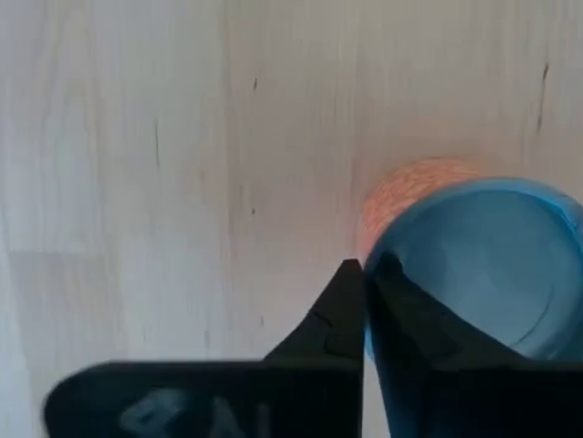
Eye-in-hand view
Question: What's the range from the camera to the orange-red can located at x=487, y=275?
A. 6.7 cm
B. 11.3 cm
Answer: B

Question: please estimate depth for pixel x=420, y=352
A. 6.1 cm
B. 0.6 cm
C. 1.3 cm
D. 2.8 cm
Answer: A

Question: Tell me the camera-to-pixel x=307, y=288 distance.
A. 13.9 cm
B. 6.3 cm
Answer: A

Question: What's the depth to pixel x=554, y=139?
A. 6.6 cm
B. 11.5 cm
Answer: B

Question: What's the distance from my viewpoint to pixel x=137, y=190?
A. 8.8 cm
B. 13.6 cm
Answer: B

